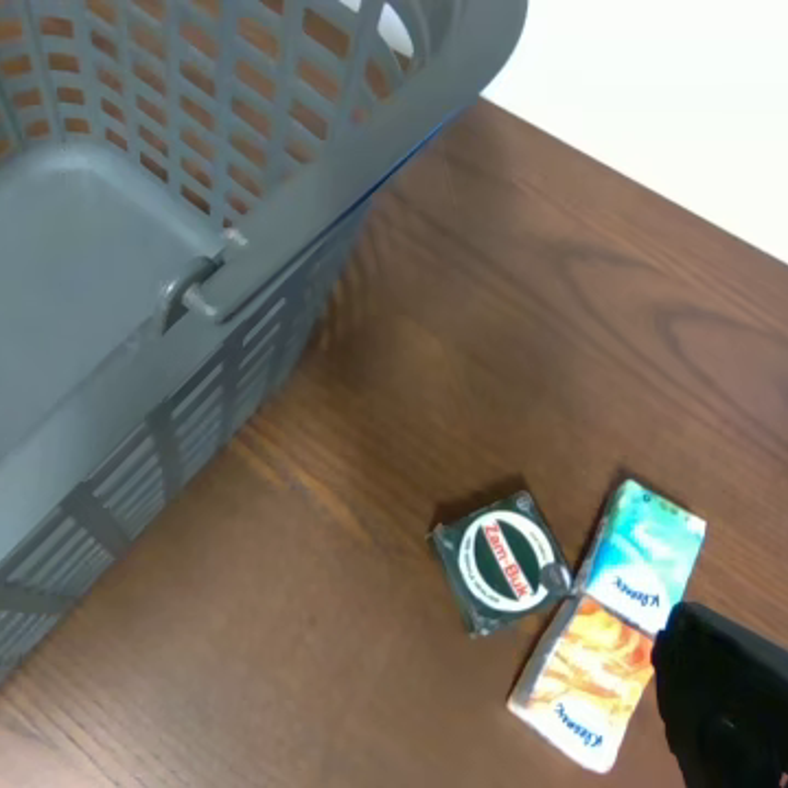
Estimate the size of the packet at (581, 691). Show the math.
True span ≈ 7.4 cm
Endpoints: (554, 743), (620, 619)
Span in the image = √((620 − 554)² + (743 − 619)²) = 140 px
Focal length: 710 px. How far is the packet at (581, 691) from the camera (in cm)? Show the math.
Distance = focal length × true span ÷ span in the image = 710 × 7.4 ÷ 140 = 37.5 cm
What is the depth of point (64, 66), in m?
0.439
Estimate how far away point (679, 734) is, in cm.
8.6
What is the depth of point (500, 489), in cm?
44.0
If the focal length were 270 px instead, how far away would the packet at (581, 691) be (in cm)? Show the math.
Distance = focal length × true span ÷ span in the image = 270 × 7.4 ÷ 140 = 14.3 cm
